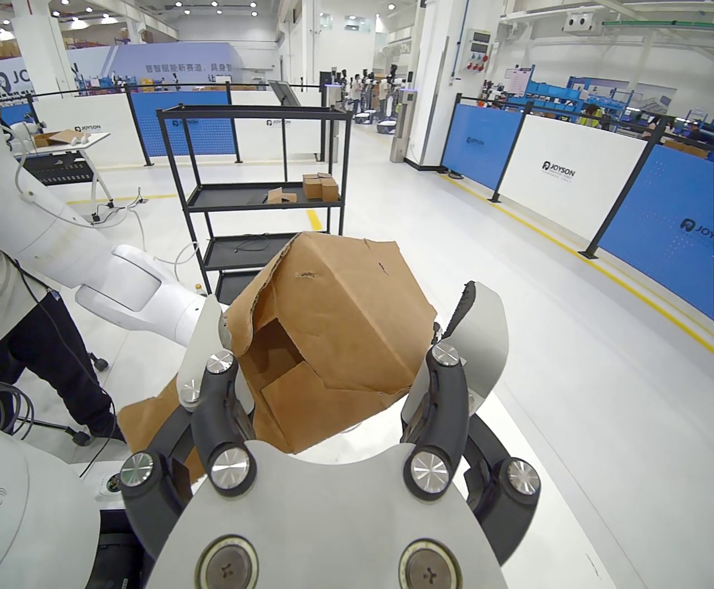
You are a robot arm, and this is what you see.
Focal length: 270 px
The spot at (448, 226) is how far from the spot at (550, 24)?
a: 2.1m
b: 8.0m
c: 1.1m
d: 4.2m
d: 4.2m
Which is closer to the camera if you compare the black shelf rack at (251, 192) and the spot at (448, 226)?
a: the spot at (448, 226)
b: the black shelf rack at (251, 192)
b: the black shelf rack at (251, 192)
Which of the two, the spot at (419, 380) or the spot at (452, 80), is further from the camera?
a: the spot at (419, 380)
b: the spot at (452, 80)
b: the spot at (452, 80)
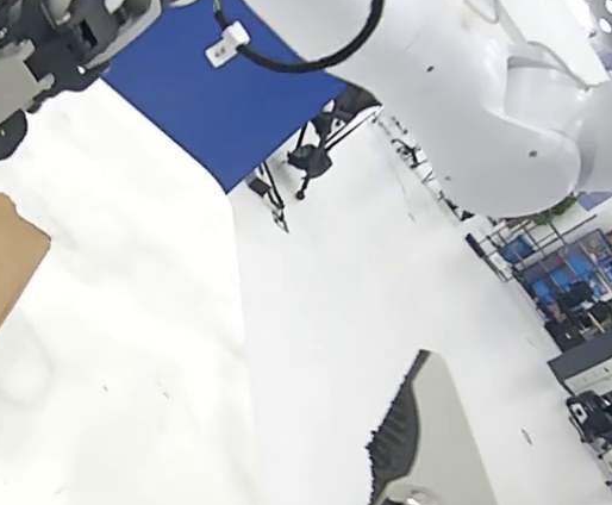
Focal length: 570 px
The spot at (0, 477) is how far from the spot at (179, 76)?
a: 5.0m
b: 1.0m
c: 1.7m
d: 3.0m
b: 1.0m
Which is closer to the camera if you compare the spot at (0, 477) and the spot at (182, 335)?
a: the spot at (182, 335)
b: the spot at (0, 477)
b: the spot at (0, 477)
Which of the two, the spot at (603, 360) or the spot at (261, 335), is further from the camera?
a: the spot at (603, 360)
b: the spot at (261, 335)
a: the spot at (603, 360)
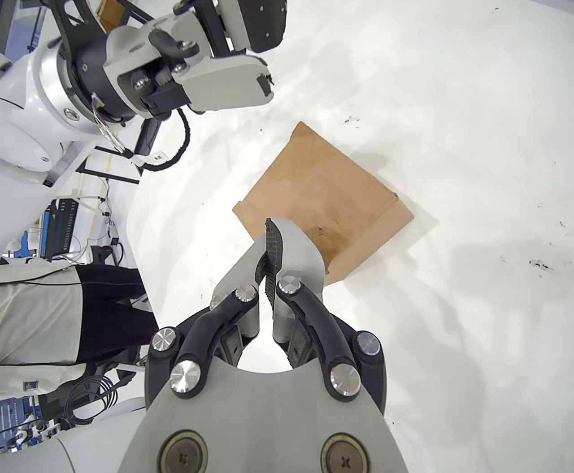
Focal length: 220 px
The spot at (343, 290) is how far from the spot at (371, 44) (meters)? Roughly is fine.
0.2m
Which is closer to the camera if you compare the spot at (371, 362) and the spot at (170, 148)?
a: the spot at (170, 148)
b: the spot at (371, 362)
b: the spot at (371, 362)
Which of the two, the spot at (371, 44) or the carton at (322, 191), is further from the camera?
a: the spot at (371, 44)
b: the carton at (322, 191)
a: the spot at (371, 44)
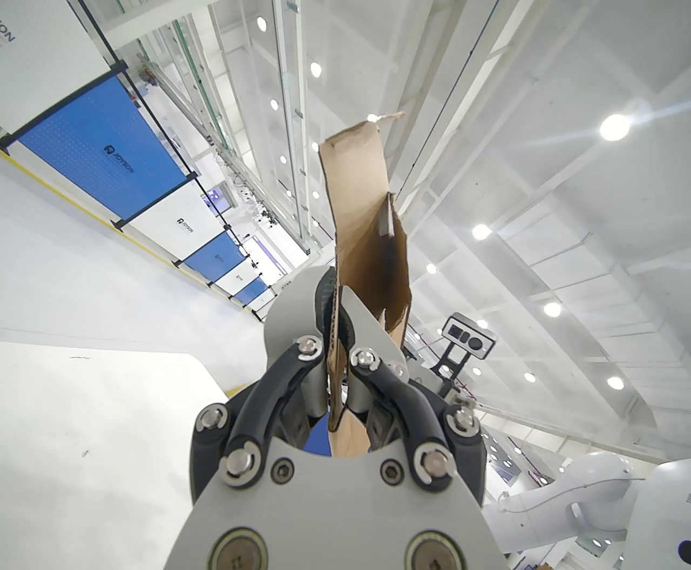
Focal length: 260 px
The spot at (609, 357) is how far from the spot at (114, 299)?
a: 6.3m
b: 3.8m
a: 6.3m
Which is closer to the camera if you compare the spot at (114, 299) and the spot at (258, 241)?
a: the spot at (114, 299)
b: the spot at (258, 241)
a: the spot at (114, 299)
Which of the two, the spot at (262, 174) or the spot at (90, 109), is further from the camera?
a: the spot at (90, 109)
b: the spot at (262, 174)
b: the spot at (262, 174)
